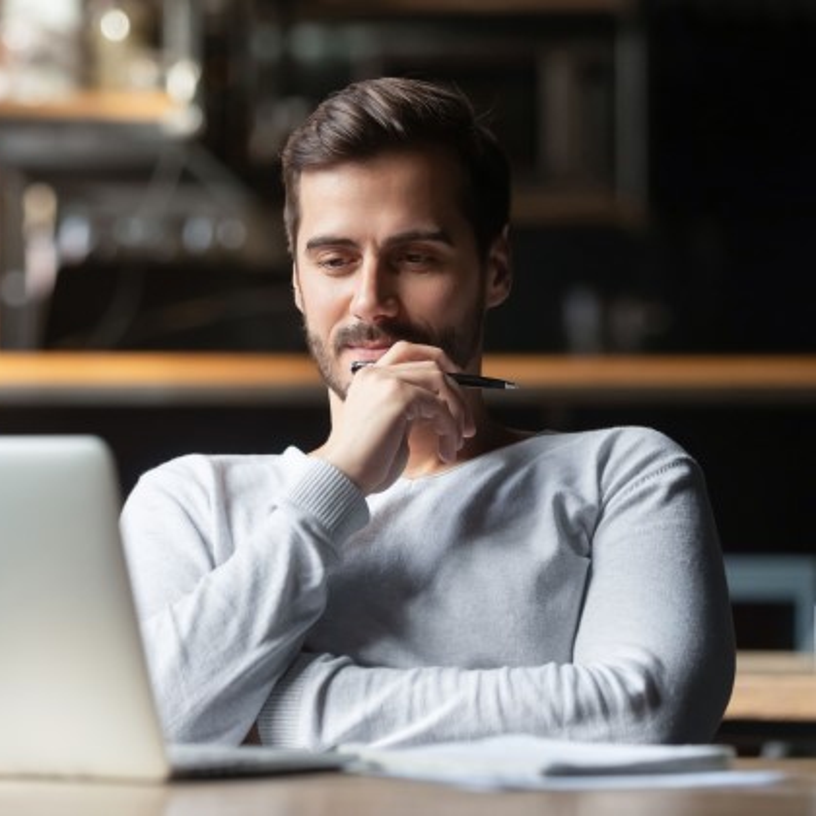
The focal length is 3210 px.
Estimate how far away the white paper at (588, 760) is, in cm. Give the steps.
Edges: (341, 757), (779, 773)
Real size ≈ 29.0 cm
Apparent size = sqrt((779 - 341)^2 + (773 - 757)^2) = 438 px
Depth = focal length * real size / apparent size = 3210 * 29.0 / 438 = 212.5 cm
